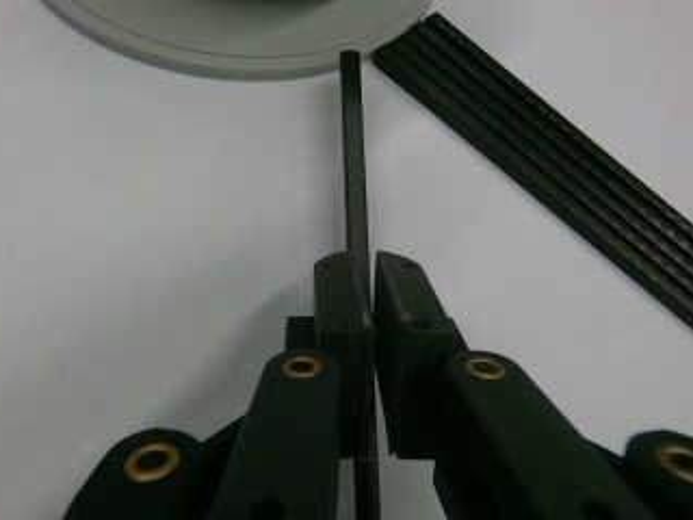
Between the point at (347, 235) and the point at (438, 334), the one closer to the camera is the point at (438, 334).
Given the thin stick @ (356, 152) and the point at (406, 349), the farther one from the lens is the thin stick @ (356, 152).
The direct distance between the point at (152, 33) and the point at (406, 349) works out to 5 inches.
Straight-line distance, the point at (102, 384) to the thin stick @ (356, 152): 3 inches.
